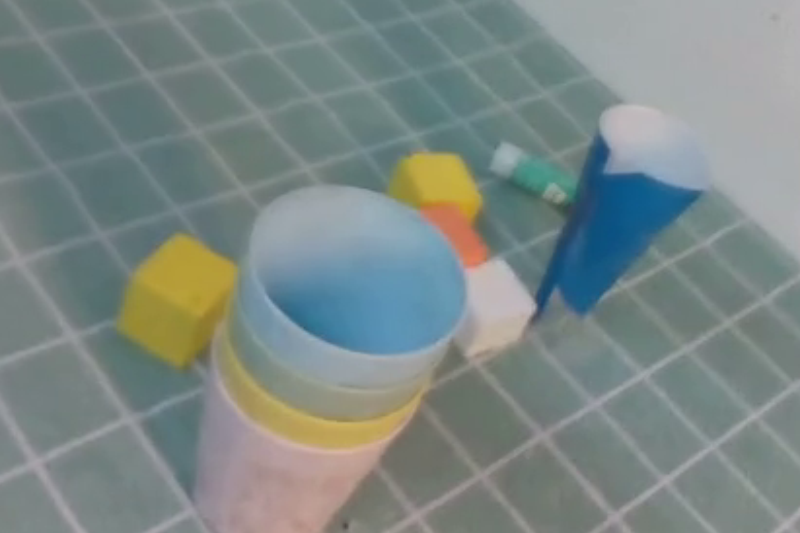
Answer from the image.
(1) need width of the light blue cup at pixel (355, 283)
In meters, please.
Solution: 0.07
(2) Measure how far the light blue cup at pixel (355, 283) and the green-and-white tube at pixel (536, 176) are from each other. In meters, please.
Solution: 0.23
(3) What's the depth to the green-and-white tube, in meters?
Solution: 0.63
